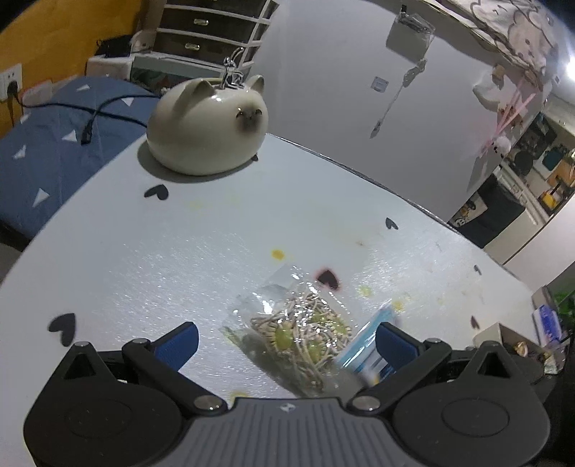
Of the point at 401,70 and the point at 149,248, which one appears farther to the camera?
the point at 401,70

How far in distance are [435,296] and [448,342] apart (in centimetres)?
7.5

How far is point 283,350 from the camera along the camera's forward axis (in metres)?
0.196

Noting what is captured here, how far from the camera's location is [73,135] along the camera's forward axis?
40.7 centimetres

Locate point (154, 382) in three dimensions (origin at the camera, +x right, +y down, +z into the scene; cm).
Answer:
(-4.0, 3.6, 6.8)

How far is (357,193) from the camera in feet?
1.430

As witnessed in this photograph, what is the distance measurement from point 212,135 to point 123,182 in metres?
0.121

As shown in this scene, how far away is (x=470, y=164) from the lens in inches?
36.77

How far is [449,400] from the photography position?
0.176 ft

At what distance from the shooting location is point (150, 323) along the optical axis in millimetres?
194

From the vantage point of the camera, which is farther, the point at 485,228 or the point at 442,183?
the point at 485,228

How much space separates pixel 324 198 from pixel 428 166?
89.7 centimetres

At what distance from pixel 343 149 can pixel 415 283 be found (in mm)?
851

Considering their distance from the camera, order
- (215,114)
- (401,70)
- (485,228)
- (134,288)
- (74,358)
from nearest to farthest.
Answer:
(74,358) < (134,288) < (215,114) < (401,70) < (485,228)

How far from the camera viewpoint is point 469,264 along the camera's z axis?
18.56 inches

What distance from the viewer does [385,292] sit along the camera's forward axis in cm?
31.8

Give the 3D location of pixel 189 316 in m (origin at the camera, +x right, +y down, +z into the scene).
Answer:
(-0.082, 0.046, 0.212)

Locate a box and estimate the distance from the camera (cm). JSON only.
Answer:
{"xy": [500, 332], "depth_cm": 28.7}
